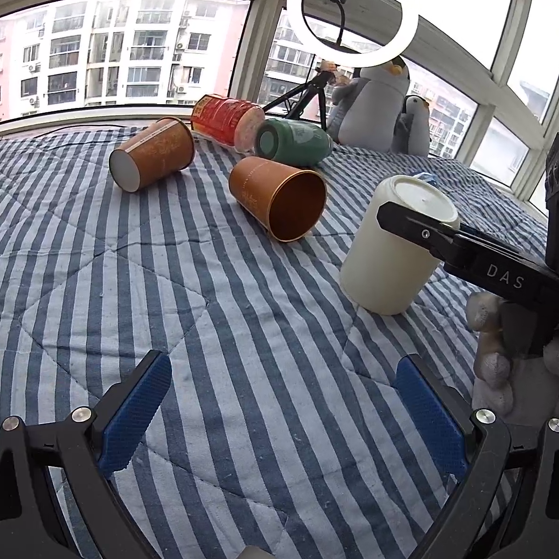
<question>which way does the white cup seen at 386,270 need to move to get to the green flask? left or right?
(A) right
(B) left</question>
<answer>B</answer>
<question>I need to know whether the orange cup seen at 287,197 is narrow enough for fingers that open to 3 centimeters. Is it?
(A) No
(B) Yes</question>
<answer>A</answer>
<question>Is the white cup seen at 386,270 farther from or closer to the camera than the green flask? State which.
(A) farther
(B) closer</question>
<answer>B</answer>
<question>For the orange cup seen at 287,197 to end up at the white cup seen at 386,270, does it shift right or left?
(A) left
(B) right</question>
<answer>B</answer>
